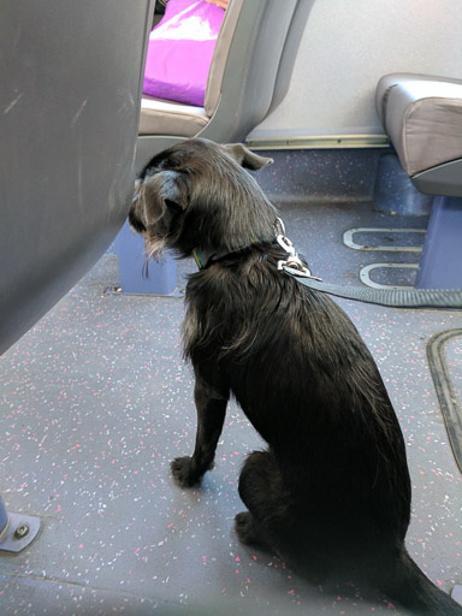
Please tell me the depth of the dog collar as seen from the camera. Answer: Roughly 67.4 cm
Can you estimate how far the spot at (295,465) is from the dog collar seen at (217,256)? Answer: Roughly 25.8 cm
Say the depth of the spot at (236,513). Answer: Roughly 75.4 cm
Looking at this photo, what's the depth of the spot at (295,465)? Answer: Roughly 61.8 cm
Which has more distance from the camera: the spot at (164,529) or the spot at (73,29)? Answer: The spot at (164,529)
